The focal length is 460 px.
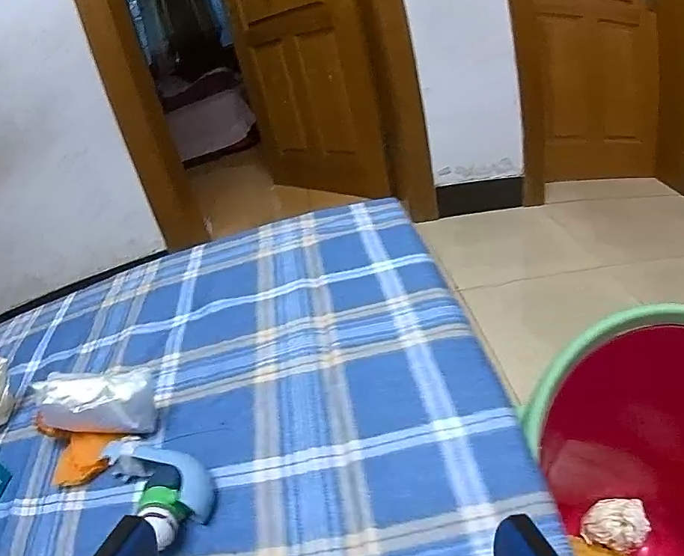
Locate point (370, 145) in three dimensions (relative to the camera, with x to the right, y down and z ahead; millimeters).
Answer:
(113, -541, 1808)

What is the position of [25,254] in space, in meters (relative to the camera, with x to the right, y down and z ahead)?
(-1.234, -0.173, 1.516)

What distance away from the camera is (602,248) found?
54.05 inches

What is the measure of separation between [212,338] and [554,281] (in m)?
1.181

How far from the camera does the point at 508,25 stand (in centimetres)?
134.3

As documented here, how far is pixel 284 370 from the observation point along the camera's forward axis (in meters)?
0.254

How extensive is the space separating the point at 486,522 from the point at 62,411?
218 mm

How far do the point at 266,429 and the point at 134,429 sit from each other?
77 mm

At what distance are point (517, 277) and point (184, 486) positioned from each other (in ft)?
4.148

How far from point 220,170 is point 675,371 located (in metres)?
3.026

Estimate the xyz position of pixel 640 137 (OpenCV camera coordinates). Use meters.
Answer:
(1.376, -0.758, 1.778)

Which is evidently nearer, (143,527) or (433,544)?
(143,527)

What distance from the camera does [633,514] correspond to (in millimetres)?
316

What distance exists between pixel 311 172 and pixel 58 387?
2033mm

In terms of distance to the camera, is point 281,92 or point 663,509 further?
point 281,92

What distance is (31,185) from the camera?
4.590ft

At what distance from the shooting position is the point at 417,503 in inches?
6.60

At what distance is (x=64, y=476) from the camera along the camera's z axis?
206 mm

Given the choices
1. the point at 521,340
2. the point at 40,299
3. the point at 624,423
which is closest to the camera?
the point at 624,423

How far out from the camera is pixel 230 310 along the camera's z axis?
0.319m

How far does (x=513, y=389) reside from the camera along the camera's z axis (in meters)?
0.928

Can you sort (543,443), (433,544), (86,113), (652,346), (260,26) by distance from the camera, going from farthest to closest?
1. (260,26)
2. (86,113)
3. (652,346)
4. (543,443)
5. (433,544)

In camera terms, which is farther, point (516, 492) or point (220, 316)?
point (220, 316)
